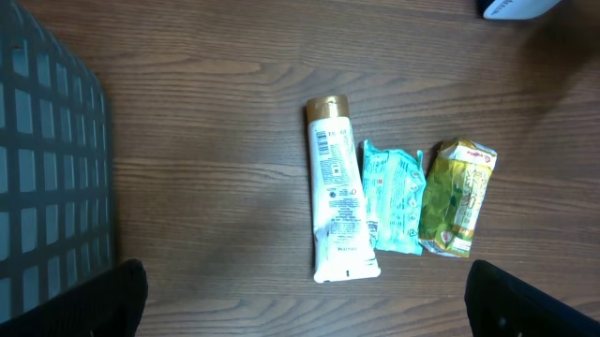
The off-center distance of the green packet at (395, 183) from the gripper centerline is 11.2 cm right.
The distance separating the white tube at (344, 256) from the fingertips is 26.1 cm.
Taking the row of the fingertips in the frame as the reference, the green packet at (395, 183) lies above it.
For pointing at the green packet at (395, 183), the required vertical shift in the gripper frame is down.
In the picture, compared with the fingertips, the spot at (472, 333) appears lower.
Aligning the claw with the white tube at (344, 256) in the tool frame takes 4.9 cm right and 16.7 cm down.
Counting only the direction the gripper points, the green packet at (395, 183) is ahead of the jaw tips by 24.9 cm.
